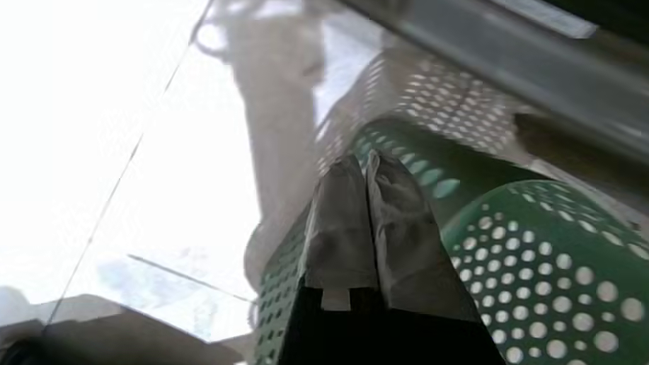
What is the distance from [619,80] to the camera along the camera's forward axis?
0.23 meters

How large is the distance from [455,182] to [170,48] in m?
0.37

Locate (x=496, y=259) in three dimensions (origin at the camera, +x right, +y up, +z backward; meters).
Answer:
(0.225, -0.101, -0.588)

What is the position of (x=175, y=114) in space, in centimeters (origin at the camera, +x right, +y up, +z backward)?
(-18.1, 8.3, -55.7)

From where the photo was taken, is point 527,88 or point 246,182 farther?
point 246,182

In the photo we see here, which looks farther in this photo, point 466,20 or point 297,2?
point 297,2

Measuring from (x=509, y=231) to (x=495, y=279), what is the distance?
65mm

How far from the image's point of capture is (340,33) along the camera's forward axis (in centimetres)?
56.7

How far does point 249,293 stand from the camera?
65.9 cm

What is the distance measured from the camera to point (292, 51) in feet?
1.84

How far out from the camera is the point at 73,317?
61.3 cm

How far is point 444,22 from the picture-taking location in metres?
0.25

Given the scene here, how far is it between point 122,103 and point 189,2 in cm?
14.2

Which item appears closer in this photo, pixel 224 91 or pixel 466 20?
pixel 466 20

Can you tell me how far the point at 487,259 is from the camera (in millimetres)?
601

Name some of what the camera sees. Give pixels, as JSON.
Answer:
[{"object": "laundry basket", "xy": [565, 269]}]

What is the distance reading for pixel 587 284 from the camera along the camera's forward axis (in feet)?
1.55

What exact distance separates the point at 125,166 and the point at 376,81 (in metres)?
0.34
